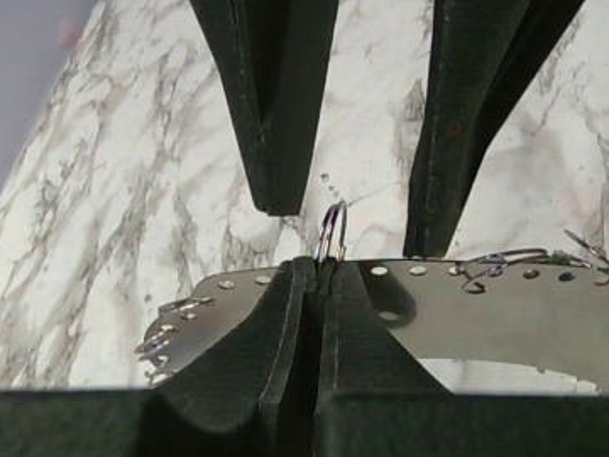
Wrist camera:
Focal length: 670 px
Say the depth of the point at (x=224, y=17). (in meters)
0.126 meters
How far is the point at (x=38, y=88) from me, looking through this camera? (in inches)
32.1 inches
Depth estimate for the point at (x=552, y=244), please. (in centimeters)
36.0 centimeters
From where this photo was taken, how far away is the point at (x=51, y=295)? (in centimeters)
59.4 centimeters
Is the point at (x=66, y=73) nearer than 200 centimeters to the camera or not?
yep
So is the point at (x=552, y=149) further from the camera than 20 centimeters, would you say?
yep
